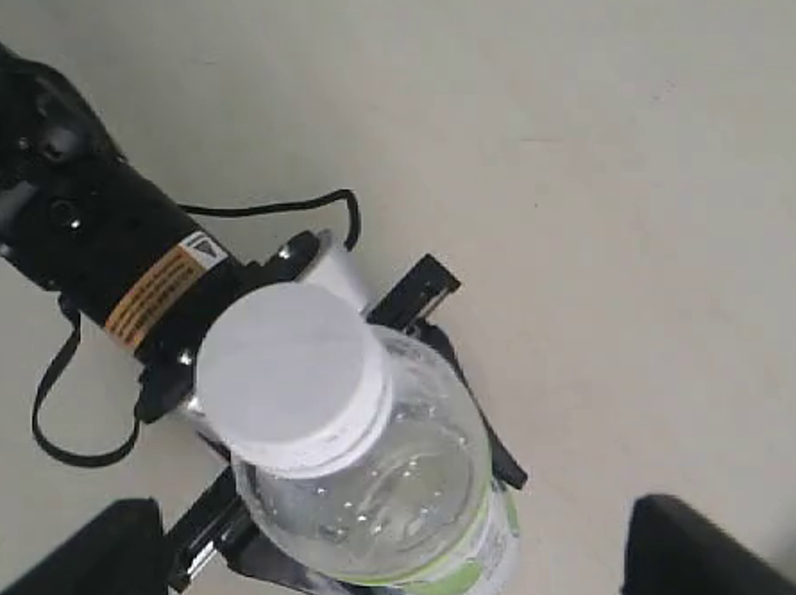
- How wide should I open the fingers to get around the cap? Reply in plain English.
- The span of the cap from edge to edge is 4.2 centimetres.
